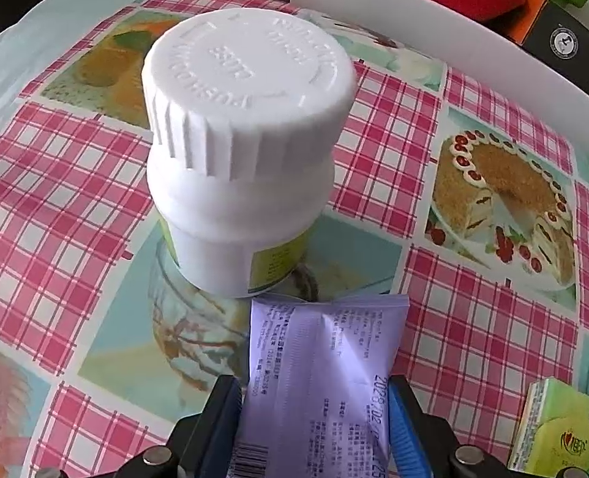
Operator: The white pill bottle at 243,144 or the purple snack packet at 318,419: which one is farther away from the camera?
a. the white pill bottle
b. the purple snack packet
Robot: b.
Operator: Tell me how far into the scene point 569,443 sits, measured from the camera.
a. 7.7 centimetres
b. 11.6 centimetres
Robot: b.
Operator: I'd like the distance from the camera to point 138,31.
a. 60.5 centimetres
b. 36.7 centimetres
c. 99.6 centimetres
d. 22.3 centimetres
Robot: d.
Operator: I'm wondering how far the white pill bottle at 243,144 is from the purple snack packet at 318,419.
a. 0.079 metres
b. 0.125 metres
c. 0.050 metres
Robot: a.
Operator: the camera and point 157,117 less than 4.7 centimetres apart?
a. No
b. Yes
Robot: a.
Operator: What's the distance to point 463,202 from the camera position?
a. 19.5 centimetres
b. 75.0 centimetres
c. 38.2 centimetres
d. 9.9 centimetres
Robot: a.
